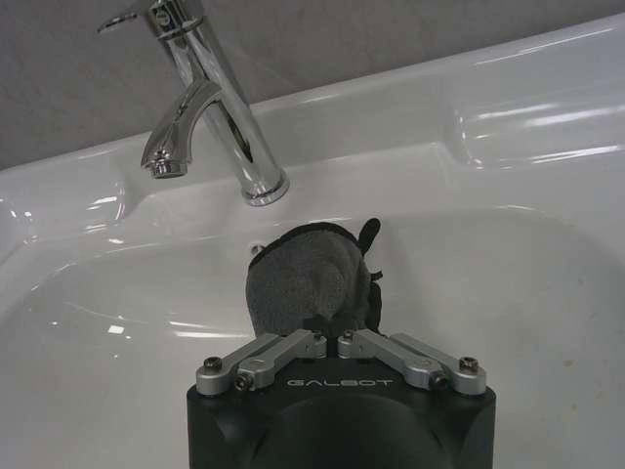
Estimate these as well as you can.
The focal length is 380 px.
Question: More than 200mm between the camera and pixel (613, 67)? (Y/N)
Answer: Y.

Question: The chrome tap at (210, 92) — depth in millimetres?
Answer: Approx. 304mm.

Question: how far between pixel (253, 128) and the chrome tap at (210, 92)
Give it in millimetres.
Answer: Approx. 54mm.

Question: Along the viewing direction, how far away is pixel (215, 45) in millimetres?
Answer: Approx. 293mm.

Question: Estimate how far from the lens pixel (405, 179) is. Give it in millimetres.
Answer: Approx. 347mm.

